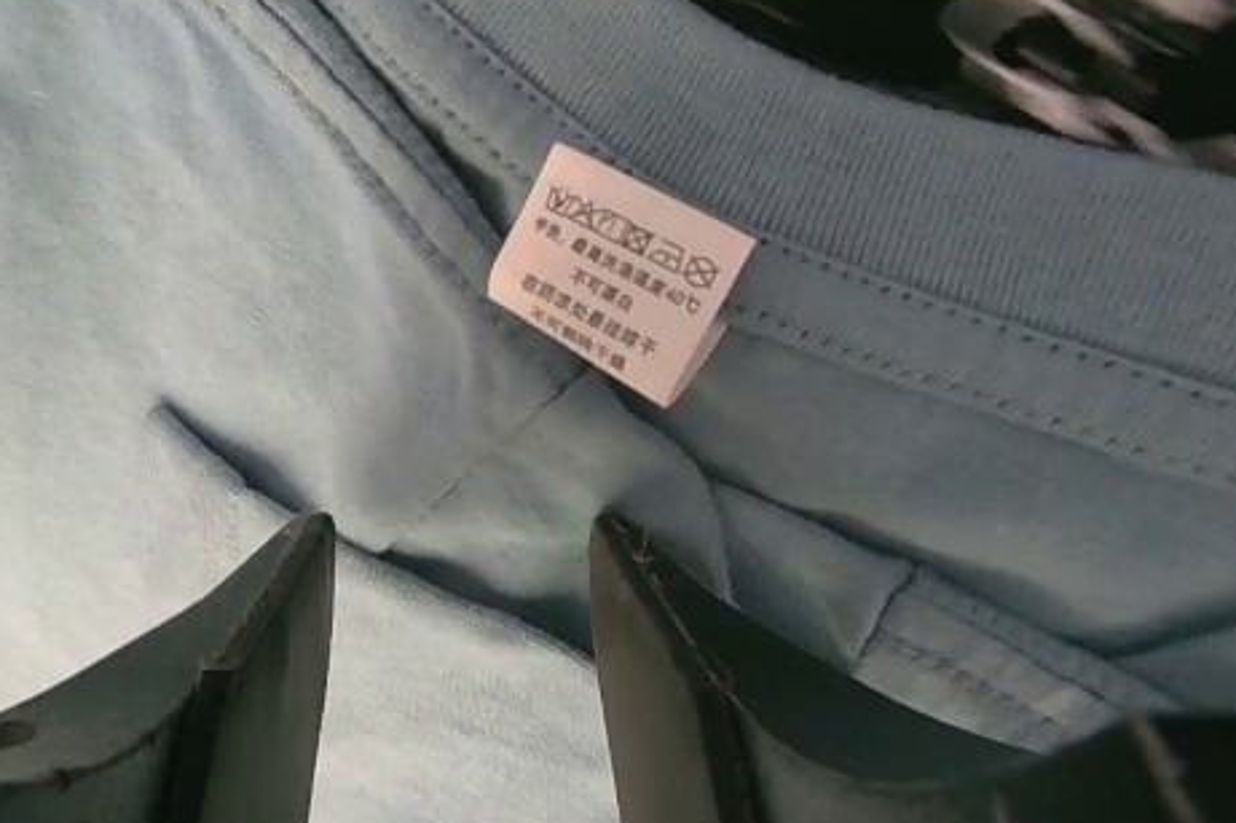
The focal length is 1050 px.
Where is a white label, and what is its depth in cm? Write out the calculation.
Pixel: (612, 269)
Opposite edges: (513, 225), (722, 329)
Size in the image = √((722 − 513)² + (329 − 225)²) = 233 px
Physical size ≈ 2.7 cm
Distance from the camera = focal length × physical size ÷ size in the image = 1050 × 2.7 ÷ 233 = 12.2 cm
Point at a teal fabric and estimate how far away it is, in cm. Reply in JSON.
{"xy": [266, 36], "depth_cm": 13.5}
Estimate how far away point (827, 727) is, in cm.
7.6
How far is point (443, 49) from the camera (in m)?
0.126
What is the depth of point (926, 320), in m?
0.111
